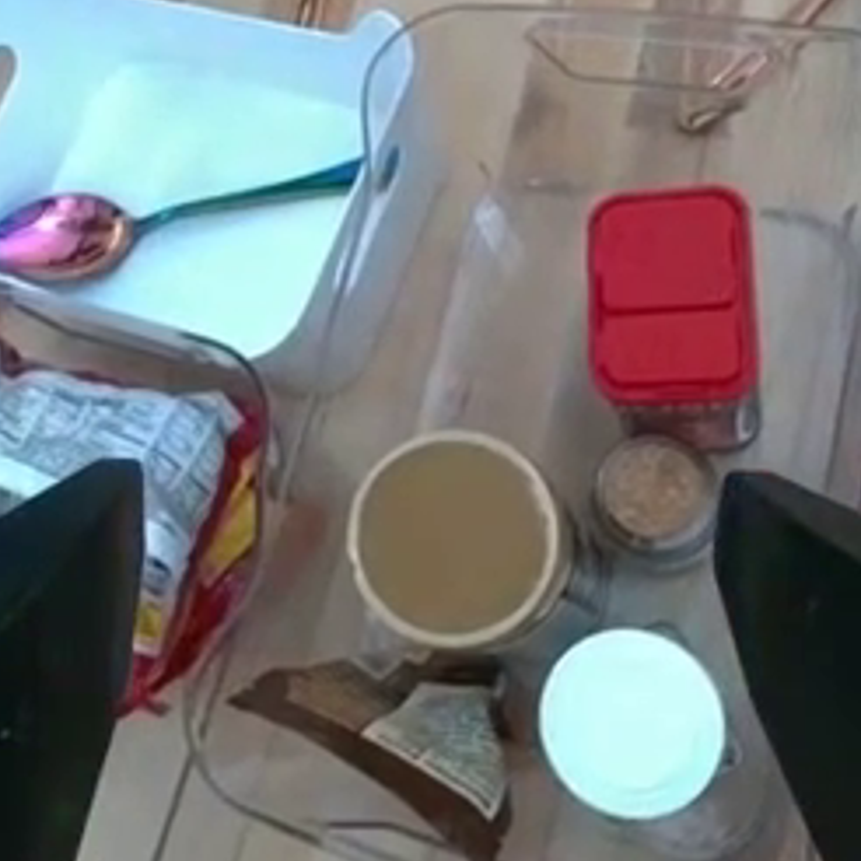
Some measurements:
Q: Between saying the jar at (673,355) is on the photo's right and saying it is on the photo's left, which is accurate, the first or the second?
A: the first
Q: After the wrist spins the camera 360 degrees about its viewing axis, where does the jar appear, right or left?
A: right
